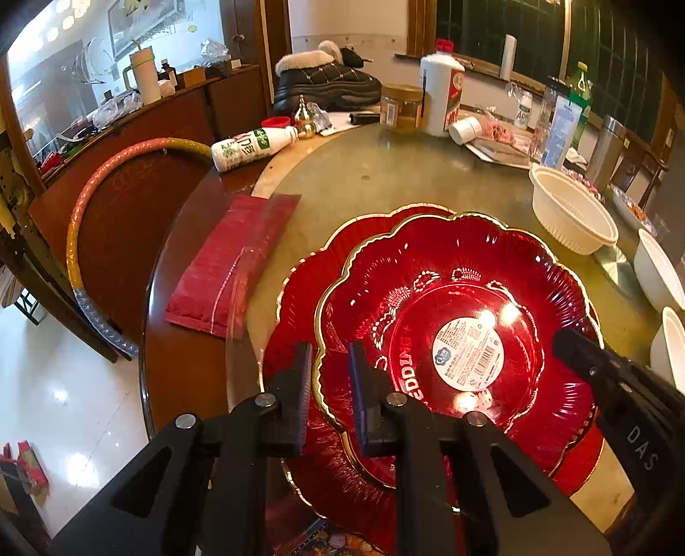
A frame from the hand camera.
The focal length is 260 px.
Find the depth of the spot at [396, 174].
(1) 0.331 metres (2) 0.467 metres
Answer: 1
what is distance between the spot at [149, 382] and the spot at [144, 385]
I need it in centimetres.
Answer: 0.7 centimetres
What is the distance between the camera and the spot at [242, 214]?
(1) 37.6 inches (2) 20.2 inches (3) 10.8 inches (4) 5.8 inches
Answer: 3
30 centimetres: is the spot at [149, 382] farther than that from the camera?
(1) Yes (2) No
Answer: 2
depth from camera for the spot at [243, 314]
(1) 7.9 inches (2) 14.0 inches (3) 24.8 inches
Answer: 1
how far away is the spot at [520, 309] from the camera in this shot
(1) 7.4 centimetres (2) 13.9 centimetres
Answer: 2
